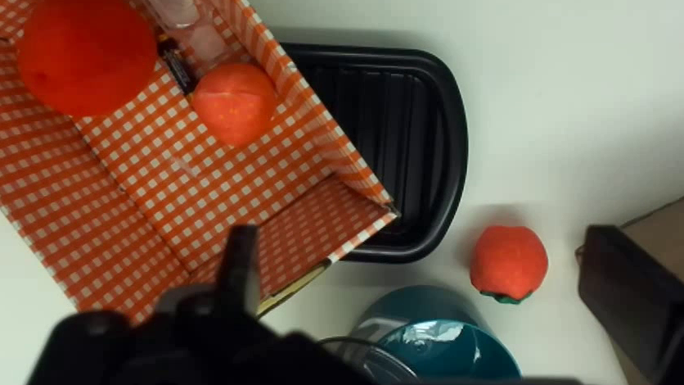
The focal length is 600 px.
what is distance of the checked box @ (21,174) to the camera
Report lengths in cm. A rough figure will do. Number only.
35
Tell me how far into the scene the surface at (557,353) sits, measured from the camera. Report lengths in cm. A rough figure will do. Number only.
49
How far off is the surface at (549,251) from whoever took this picture (cm)? A rough figure will do. Number only.
47
What distance is the surface at (470,92) from the camera at (cm)? A rough figure will do. Number only.
45
Need depth of the surface at (575,57) from the camera. Report lengths in cm. A rough figure will do. Number only.
45
